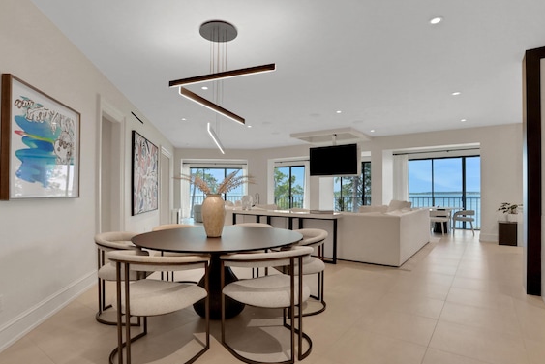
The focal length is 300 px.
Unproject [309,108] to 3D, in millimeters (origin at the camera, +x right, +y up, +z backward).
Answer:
(680, 1358, -5723)

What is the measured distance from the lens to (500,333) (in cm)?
244

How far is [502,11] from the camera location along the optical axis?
2.73 metres

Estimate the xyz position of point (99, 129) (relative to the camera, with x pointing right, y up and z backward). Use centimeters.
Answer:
(-213, 64, -367)

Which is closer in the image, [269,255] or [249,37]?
[269,255]

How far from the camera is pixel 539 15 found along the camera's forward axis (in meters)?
2.79

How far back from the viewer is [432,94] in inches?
194

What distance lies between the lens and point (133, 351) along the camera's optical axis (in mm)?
2055

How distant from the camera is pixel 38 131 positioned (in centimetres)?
246

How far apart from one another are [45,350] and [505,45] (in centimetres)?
503

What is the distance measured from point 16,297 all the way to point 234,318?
1693 mm

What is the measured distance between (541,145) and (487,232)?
4.50 meters

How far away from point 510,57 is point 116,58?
4542mm

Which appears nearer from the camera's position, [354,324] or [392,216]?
[354,324]

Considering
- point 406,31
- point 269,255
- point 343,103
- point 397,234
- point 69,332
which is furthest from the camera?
point 343,103

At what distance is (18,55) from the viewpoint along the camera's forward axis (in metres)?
2.29

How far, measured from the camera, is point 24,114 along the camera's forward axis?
2316 mm

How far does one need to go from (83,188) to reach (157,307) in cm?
213

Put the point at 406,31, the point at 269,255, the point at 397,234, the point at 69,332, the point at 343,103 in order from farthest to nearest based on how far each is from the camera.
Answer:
the point at 343,103 → the point at 397,234 → the point at 406,31 → the point at 69,332 → the point at 269,255

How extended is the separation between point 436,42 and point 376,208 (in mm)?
3644

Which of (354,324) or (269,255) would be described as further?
(354,324)

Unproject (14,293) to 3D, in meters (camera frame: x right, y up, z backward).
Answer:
(-1.95, -0.84, -2.20)

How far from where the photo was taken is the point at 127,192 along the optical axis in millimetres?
4837
